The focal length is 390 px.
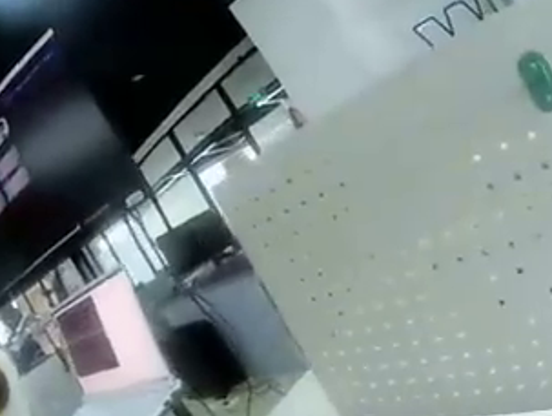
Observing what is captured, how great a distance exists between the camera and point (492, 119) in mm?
260

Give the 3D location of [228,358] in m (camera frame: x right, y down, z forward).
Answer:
(-0.315, 1.046, 2.532)

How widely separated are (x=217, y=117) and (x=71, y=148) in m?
3.976

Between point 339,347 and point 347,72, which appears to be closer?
point 339,347

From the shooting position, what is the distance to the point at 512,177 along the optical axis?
0.870ft

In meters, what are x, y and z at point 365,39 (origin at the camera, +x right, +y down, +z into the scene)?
(0.661, -1.204, 2.521)

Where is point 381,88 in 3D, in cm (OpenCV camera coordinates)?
(9.0, -10.0, 30.5)

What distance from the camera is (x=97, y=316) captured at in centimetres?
70.1

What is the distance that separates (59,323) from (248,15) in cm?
280.0

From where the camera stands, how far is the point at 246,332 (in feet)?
8.553

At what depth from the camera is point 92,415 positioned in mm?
663

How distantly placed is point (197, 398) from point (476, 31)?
2895 mm

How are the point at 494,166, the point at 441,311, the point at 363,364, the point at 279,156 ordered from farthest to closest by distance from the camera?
1. the point at 363,364
2. the point at 279,156
3. the point at 441,311
4. the point at 494,166

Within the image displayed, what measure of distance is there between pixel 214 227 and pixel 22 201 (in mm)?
2472

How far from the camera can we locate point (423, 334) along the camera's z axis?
1.186 feet

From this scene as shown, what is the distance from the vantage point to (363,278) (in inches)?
15.07

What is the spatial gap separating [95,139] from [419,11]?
8.335 ft

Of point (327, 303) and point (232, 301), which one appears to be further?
point (232, 301)

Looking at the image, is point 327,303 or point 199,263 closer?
point 327,303

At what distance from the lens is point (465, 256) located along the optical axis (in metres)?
0.311

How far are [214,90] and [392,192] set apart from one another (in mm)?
4224

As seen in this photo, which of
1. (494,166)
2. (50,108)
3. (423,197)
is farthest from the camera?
(50,108)

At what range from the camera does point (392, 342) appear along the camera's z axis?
388 mm
